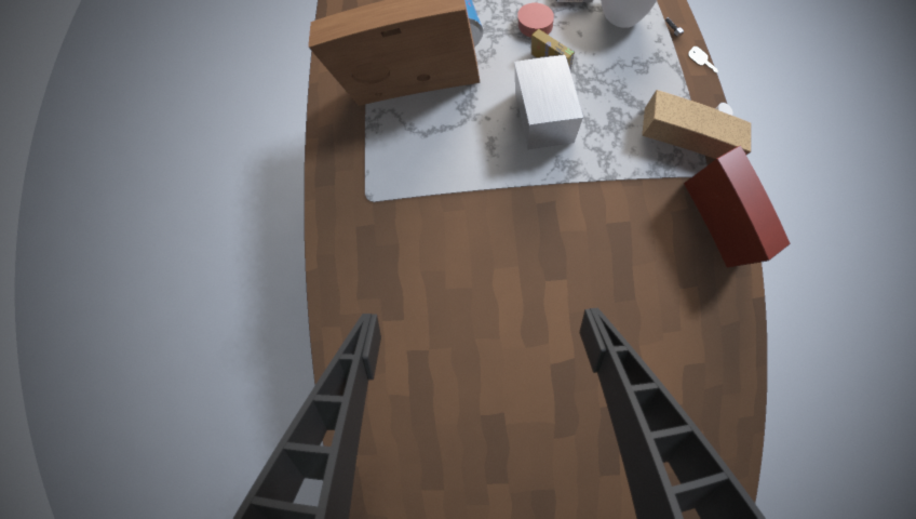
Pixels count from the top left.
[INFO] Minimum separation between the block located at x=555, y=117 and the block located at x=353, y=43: 4.5 cm
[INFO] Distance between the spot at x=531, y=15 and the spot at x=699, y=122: 24.2 cm
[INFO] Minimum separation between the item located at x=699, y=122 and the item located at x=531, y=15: 15.4 cm
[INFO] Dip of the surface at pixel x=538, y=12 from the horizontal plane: 0°
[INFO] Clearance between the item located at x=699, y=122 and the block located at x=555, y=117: 8.4 cm
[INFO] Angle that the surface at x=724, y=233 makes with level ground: 90°
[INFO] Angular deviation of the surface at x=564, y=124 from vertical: 1°
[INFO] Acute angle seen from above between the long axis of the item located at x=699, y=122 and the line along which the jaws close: 15°
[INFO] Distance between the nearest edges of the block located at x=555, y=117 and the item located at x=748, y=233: 13.8 cm
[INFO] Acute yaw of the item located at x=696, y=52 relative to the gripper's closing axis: 44°
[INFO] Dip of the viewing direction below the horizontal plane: 80°
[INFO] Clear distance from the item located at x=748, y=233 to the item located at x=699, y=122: 2.0 cm
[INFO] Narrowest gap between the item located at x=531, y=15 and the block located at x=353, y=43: 7.3 cm
